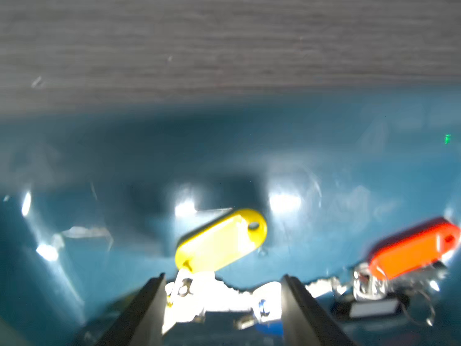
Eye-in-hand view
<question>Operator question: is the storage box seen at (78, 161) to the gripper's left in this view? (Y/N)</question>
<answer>Y</answer>
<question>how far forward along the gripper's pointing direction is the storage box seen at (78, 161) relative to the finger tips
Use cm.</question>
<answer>1.7</answer>
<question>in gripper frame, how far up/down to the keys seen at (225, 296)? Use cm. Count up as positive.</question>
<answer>-2.2</answer>
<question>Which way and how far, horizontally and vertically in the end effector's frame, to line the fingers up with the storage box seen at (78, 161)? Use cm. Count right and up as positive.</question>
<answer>(-5.8, 5.4)</answer>
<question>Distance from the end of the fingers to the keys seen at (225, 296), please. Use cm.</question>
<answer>2.6</answer>
